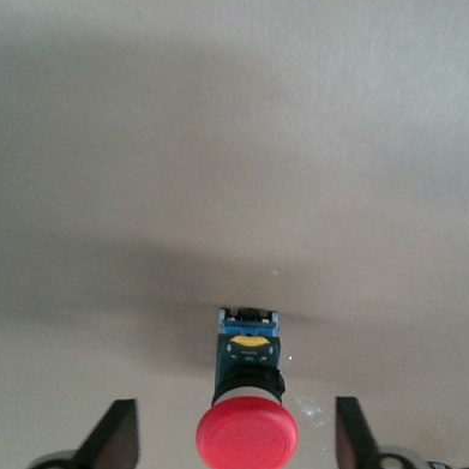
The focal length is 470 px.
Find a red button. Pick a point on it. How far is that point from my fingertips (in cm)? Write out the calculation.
Where the fingertips would meet: at (237, 418), depth ≈ 16.4 cm
Red button: at (247, 434), depth ≈ 17.0 cm
Forward = object depth - fingertip depth = 17.0 - 16.4 = 0.6 cm
Right of the fingertips ≈ 0.3 cm
Down from the fingertips ≈ 0.8 cm
Straight-line distance = sqrt(forward^2 + right^2 + down^2) = sqrt(0.6^2 + 0.3^2 + 0.8^2) = 1.0 cm
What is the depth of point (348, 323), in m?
0.245
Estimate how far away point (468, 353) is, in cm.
25.6
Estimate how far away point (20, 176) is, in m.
0.209
